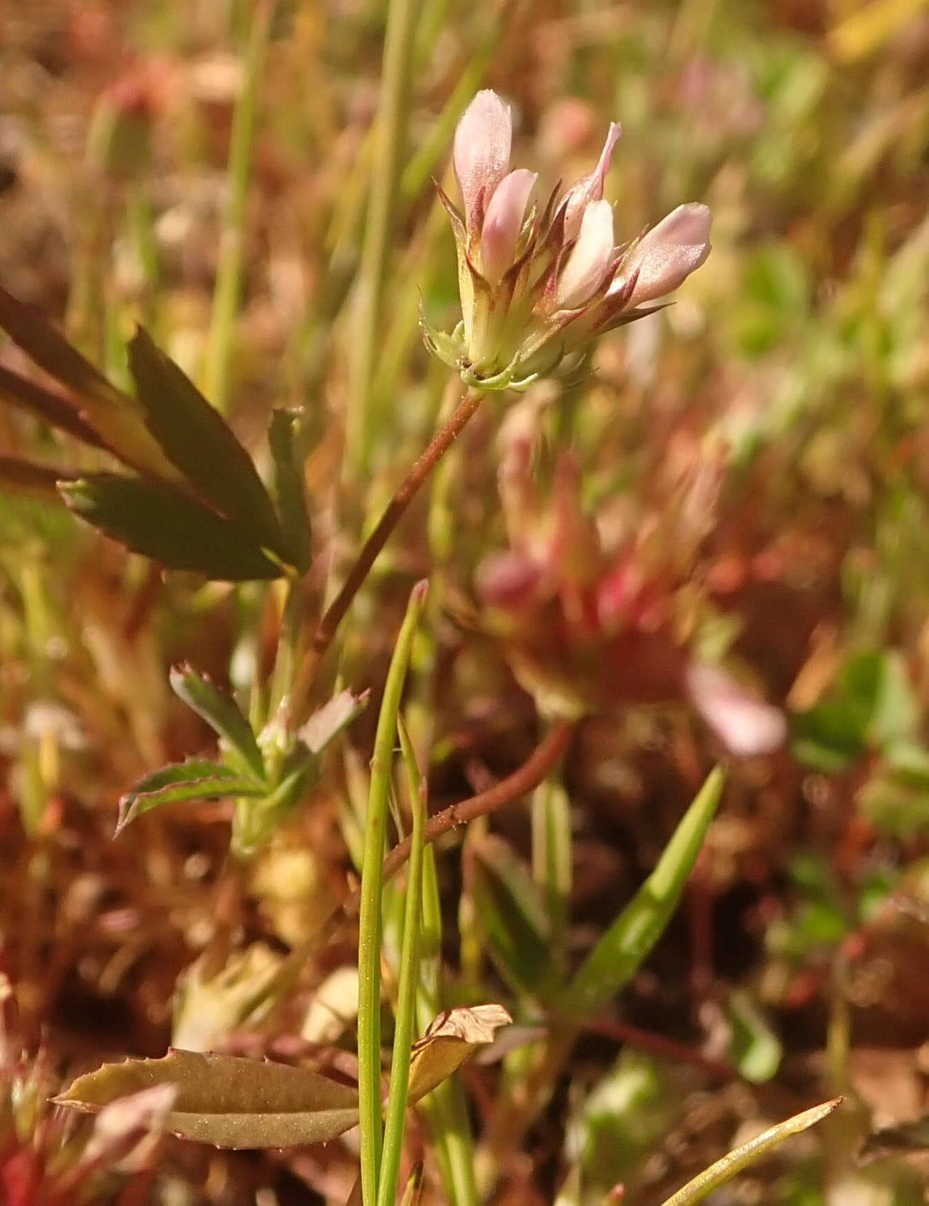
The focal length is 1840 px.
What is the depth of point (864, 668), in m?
0.116
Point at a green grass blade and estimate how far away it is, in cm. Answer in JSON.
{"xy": [643, 912], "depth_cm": 9.2}
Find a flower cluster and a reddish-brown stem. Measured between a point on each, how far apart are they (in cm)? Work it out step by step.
Flower cluster: at (612, 607), depth: about 10.0 cm
Reddish-brown stem: at (383, 537), depth: about 8.6 cm
Difference across the image: about 1.2 cm
Depth difference = 10.0 - 8.6 = 1.4 cm
Total distance = sqrt(difference across the image^2 + depth difference^2) = sqrt(1.2^2 + 1.4^2) = 1.8 cm
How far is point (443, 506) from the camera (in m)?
0.108
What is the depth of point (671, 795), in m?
0.120
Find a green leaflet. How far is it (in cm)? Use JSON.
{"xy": [167, 526], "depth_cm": 8.9}
